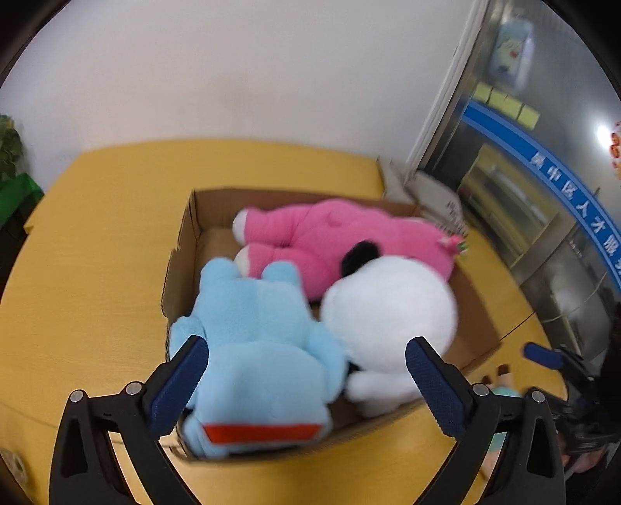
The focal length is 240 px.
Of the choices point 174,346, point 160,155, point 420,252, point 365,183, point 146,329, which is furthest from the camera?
point 365,183

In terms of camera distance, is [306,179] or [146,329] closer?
[146,329]

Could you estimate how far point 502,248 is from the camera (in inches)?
26.40

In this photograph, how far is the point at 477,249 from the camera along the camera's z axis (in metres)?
0.628

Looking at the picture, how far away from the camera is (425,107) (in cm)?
72.3

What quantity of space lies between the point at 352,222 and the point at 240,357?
0.711 ft

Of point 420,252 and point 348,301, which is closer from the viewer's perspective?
point 348,301

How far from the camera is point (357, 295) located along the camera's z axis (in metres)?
0.224

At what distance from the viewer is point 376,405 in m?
0.214

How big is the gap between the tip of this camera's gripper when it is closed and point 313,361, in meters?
0.079

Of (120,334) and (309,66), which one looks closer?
(120,334)

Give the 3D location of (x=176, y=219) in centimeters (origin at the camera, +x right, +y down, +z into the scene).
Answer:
(-23.9, -8.7, 38.1)

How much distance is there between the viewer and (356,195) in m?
0.602

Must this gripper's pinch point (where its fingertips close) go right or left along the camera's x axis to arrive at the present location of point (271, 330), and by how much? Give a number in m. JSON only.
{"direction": "left", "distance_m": 0.031}

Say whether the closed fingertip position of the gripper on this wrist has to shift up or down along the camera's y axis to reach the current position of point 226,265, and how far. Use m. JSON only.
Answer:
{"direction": "up", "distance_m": 0.037}

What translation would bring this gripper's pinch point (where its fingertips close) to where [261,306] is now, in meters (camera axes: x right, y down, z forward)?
(-0.042, 0.001, 0.083)

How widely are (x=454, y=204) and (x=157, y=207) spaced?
2.801ft

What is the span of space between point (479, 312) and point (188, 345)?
0.430 meters

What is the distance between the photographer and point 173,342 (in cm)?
17.8

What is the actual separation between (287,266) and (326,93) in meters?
0.683

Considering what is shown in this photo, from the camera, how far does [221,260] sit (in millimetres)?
255

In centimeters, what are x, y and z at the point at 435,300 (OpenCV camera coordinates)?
(12.7, 3.3, 21.3)

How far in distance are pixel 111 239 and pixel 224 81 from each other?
0.555 meters

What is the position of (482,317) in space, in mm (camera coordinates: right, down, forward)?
(303, 86, 326)

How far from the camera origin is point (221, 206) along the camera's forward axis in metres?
0.353

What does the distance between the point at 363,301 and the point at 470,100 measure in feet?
3.494

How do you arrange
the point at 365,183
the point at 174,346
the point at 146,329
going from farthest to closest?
1. the point at 365,183
2. the point at 146,329
3. the point at 174,346
